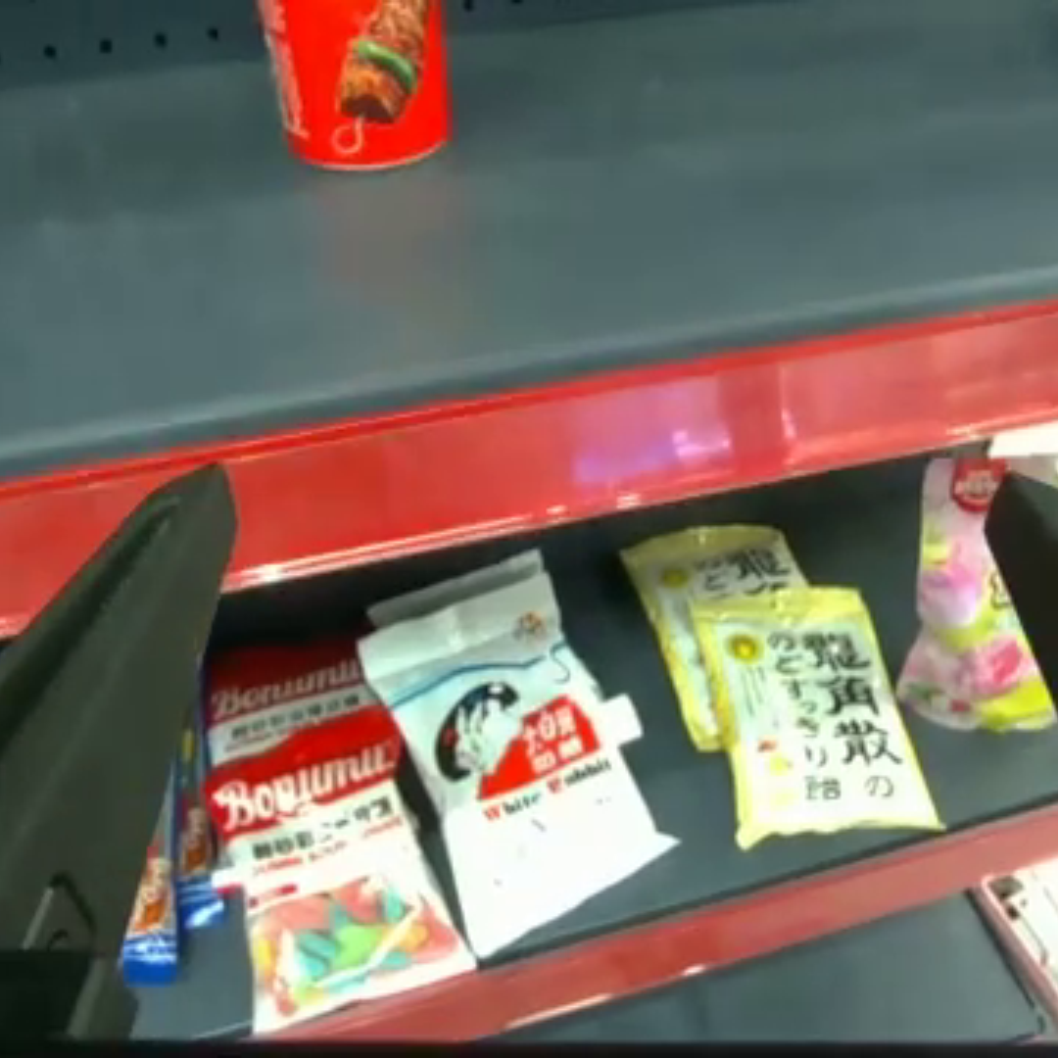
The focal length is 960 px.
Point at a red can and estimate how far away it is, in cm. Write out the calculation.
Location: (360, 72)
Endpoints: (277, 85), (445, 85)
Size in the image = 445 - 277 = 168 px
True size ~ 6.3 cm
Distance from the camera = focal length * true size / size in the image = 960 * 6.3 / 168 = 36.0 cm
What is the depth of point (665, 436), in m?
0.279
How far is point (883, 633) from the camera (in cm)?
72.0
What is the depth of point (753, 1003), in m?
0.919
